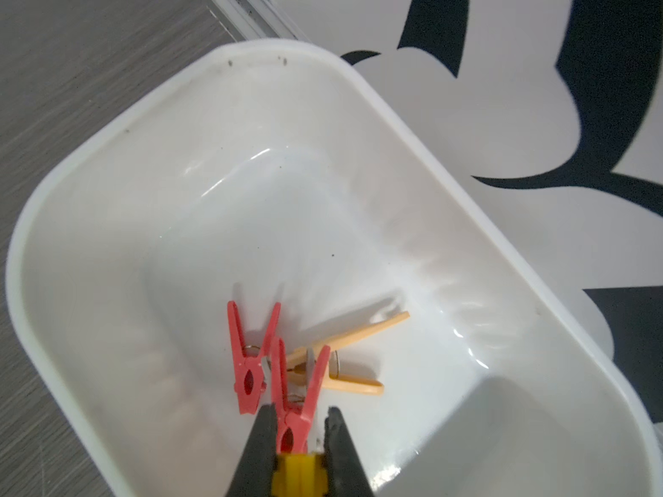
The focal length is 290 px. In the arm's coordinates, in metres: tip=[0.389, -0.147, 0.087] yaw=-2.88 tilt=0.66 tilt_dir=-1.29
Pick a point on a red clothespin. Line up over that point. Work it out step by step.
Red clothespin: at (250, 380)
Spot straight below the gripper: (312, 420)
Gap right in the image ≈ -0.035 m
Gap up in the image ≈ 0.001 m
Image right, in the arm's axes = (cos(yaw), sin(yaw)) = (cos(-2.88), sin(-2.88)) = (-0.966, -0.259)
Image up, in the arm's axes = (-sin(yaw), cos(yaw)) = (0.259, -0.966)
Move = gap right · image right + gap up · image up = -0.035 · (-0.966, -0.259) + 0.001 · (0.259, -0.966) = (0.034, 0.008) m
Target = tip + move = (0.389, -0.147) + (0.034, 0.008) = (0.423, -0.139) m
Length of the move = √(0.034² + 0.008²) = 0.035 m
Lined up before the move (within 0.02 m)? 0.035 ≥ 0.02, so no
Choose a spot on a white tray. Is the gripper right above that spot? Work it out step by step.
White tray: at (258, 188)
Spot straight below the gripper: (312, 420)
Gap right in the image ≈ -0.033 m
Gap up in the image ≈ 0.103 m
Image right, in the arm's axes = (cos(yaw), sin(yaw)) = (cos(-2.88), sin(-2.88)) = (-0.966, -0.259)
Image up, in the arm's axes = (-sin(yaw), cos(yaw)) = (0.259, -0.966)
Move = gap right · image right + gap up · image up = -0.033 · (-0.966, -0.259) + 0.103 · (0.259, -0.966) = (0.059, -0.091) m
Target = tip + move = (0.389, -0.147) + (0.059, -0.091) = (0.448, -0.238) m
Length of the move = √(0.059² + (-0.091)²) = 0.108 m
Lined up (within 0.02 m)? 0.108 ≥ 0.02, so no
